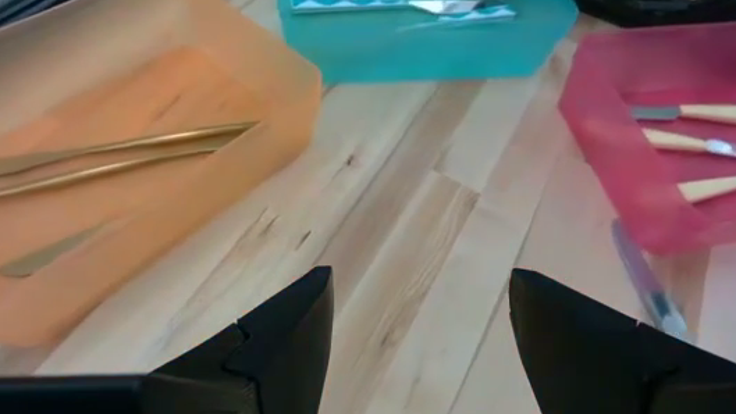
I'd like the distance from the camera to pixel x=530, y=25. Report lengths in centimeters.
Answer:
I'd estimate 37 centimeters.
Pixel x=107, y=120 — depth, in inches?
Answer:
14 inches or so.
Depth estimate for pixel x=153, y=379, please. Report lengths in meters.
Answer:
About 0.04 meters from the camera.
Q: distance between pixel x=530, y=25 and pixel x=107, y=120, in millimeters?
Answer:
I'd say 350 millimeters.
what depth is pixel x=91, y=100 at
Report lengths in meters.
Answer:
Maybe 0.36 meters.
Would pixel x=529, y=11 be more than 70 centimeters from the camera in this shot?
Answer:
no
